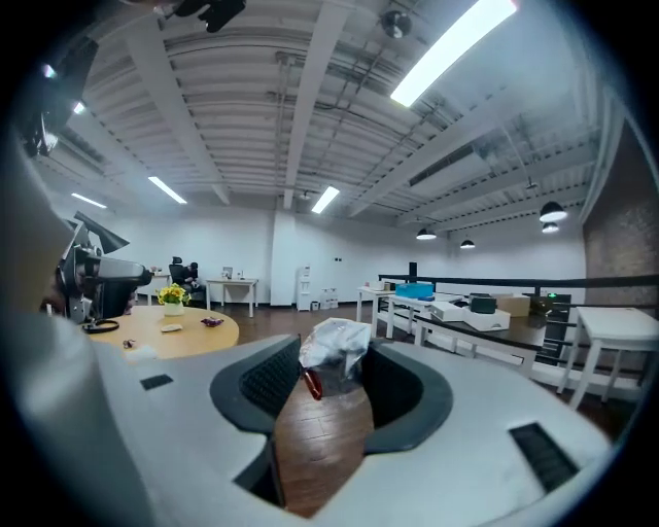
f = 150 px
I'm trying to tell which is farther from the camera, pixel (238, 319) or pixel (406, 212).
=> pixel (406, 212)
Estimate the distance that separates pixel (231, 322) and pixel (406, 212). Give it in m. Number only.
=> 5.21
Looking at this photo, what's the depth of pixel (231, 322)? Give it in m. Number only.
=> 0.72
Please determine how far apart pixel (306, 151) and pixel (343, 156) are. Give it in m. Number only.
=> 0.62
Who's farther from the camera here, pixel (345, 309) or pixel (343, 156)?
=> pixel (345, 309)
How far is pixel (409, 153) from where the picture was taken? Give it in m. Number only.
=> 2.06
